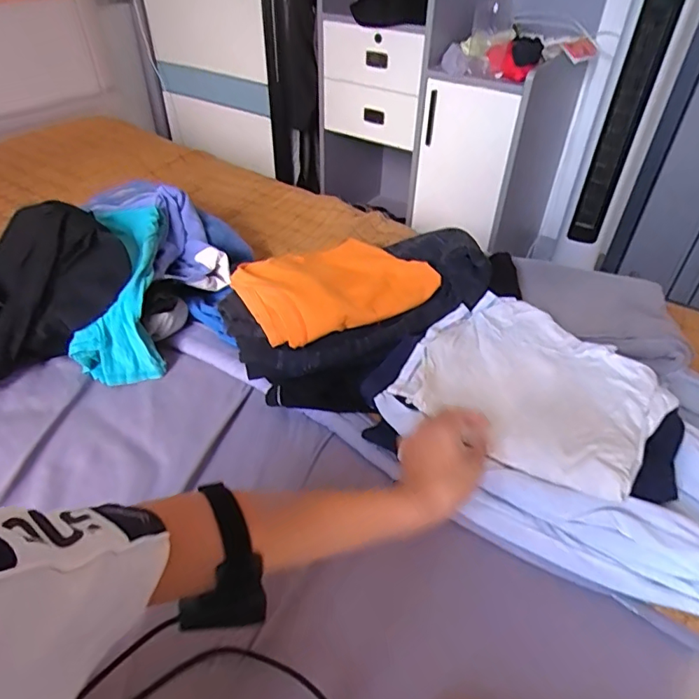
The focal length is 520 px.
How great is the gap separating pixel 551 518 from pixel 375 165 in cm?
183.3

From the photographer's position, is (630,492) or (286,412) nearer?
(630,492)

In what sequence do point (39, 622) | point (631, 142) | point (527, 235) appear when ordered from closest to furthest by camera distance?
1. point (39, 622)
2. point (631, 142)
3. point (527, 235)

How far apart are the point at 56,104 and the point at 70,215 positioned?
3.510 feet

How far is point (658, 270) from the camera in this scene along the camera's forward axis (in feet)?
5.872

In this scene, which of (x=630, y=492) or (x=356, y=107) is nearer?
(x=630, y=492)

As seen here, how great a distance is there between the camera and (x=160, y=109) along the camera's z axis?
2.485 m

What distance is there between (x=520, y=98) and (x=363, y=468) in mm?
1121

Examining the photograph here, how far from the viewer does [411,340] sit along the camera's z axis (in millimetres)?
721

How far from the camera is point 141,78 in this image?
2360 millimetres

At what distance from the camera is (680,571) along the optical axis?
502mm

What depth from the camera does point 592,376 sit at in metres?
0.667

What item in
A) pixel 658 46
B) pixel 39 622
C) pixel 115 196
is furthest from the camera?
pixel 658 46

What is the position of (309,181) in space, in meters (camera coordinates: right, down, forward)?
(-0.167, -0.700, 2.150)

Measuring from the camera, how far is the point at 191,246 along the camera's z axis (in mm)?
899

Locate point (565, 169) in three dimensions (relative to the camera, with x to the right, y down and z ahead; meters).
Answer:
(0.751, -0.625, 1.798)

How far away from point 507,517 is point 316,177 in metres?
1.798

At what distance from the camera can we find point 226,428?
0.706m

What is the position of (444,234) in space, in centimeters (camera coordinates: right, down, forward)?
(15.7, -18.9, 85.5)

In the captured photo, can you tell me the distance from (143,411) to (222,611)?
373mm

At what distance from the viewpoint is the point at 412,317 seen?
74.7cm

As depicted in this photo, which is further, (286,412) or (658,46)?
(658,46)

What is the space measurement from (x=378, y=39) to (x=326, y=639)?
1.594 m
